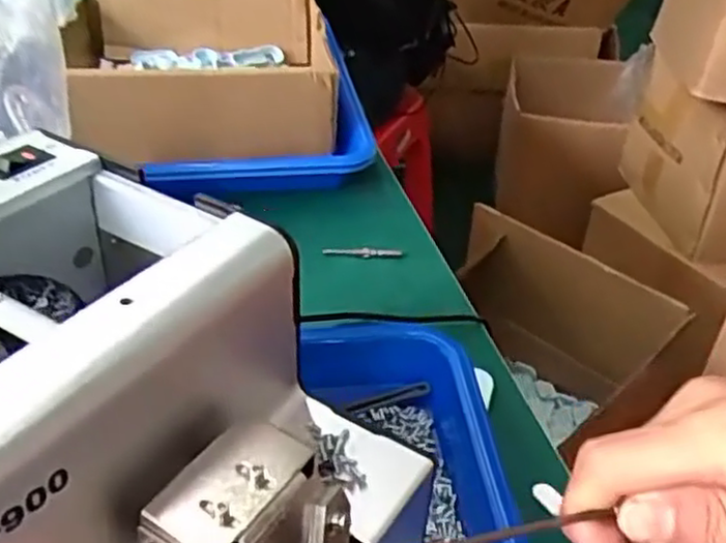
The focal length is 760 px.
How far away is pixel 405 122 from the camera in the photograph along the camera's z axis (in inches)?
51.88

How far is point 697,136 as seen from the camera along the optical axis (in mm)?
1237

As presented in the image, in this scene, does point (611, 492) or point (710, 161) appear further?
point (710, 161)

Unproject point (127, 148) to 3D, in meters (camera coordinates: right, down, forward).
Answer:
(-0.159, -0.084, 0.516)

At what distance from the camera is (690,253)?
51.10 inches

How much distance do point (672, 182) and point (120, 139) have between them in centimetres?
105.5

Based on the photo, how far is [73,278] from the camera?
276mm

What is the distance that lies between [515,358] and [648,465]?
36.50 inches

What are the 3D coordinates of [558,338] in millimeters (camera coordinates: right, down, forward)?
(269, 93, 1040)

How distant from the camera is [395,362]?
37.9 cm

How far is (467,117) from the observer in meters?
1.86

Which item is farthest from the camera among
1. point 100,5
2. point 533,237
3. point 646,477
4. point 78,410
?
point 533,237

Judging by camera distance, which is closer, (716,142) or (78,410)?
(78,410)

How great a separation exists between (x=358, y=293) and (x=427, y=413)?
137 mm

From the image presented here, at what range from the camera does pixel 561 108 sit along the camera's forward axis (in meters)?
1.94

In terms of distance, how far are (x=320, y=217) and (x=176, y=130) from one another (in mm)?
114

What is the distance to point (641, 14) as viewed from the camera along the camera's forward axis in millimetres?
2026

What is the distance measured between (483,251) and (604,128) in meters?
0.69

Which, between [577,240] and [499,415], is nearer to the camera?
[499,415]

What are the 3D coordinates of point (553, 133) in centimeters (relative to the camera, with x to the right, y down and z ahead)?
(40.2, -29.1, 159.2)

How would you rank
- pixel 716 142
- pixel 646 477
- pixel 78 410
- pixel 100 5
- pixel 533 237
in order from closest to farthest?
pixel 78 410
pixel 646 477
pixel 100 5
pixel 533 237
pixel 716 142

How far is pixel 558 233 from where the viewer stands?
1.92 meters

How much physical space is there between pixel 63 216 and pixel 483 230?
0.85 m
